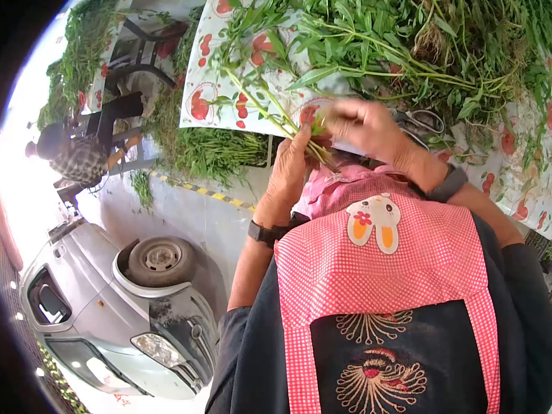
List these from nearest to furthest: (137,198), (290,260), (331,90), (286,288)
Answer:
(286,288), (290,260), (331,90), (137,198)

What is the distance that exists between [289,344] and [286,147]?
9.69 inches

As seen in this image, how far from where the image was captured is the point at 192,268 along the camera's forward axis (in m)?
1.697

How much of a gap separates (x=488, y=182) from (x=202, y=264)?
1969 mm

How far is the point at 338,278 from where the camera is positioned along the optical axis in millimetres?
161

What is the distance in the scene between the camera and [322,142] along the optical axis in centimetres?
32.4

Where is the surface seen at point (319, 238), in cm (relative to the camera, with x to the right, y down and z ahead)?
(4.4, 3.2, 21.2)

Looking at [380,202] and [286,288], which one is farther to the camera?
[380,202]

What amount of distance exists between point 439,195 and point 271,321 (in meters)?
0.247

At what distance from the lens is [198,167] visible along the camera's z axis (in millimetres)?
1003

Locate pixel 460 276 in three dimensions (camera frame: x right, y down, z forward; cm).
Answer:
(15.6, 6.1, 12.4)

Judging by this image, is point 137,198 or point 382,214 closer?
point 382,214

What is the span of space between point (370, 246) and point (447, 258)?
7.8 cm

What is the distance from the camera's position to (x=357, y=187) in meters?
0.319

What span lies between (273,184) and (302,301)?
0.564ft

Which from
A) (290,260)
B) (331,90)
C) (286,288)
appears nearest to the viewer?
(286,288)

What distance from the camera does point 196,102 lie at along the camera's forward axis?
481 millimetres

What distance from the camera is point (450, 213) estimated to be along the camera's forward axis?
172 mm

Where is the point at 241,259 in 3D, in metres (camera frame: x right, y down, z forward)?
(-0.055, 0.080, 0.319)

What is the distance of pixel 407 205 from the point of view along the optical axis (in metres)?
0.212

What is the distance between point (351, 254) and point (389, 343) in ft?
0.283

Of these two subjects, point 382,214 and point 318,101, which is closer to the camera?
point 382,214

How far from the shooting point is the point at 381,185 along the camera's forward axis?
0.299 metres
